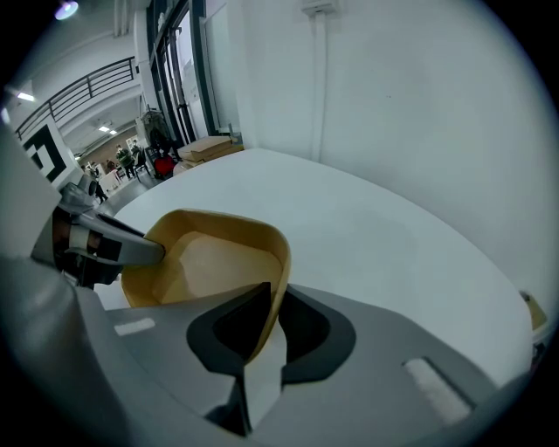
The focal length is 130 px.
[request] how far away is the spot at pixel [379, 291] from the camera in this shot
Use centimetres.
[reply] 12.1 centimetres
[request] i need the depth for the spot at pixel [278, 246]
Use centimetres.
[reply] 13.2 centimetres
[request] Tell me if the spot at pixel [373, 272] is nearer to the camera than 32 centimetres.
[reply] yes
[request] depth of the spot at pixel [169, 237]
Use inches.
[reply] 5.8 inches
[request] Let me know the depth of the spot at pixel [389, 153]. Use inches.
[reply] 9.8 inches
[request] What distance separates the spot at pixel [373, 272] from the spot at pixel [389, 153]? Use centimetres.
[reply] 30.4 centimetres
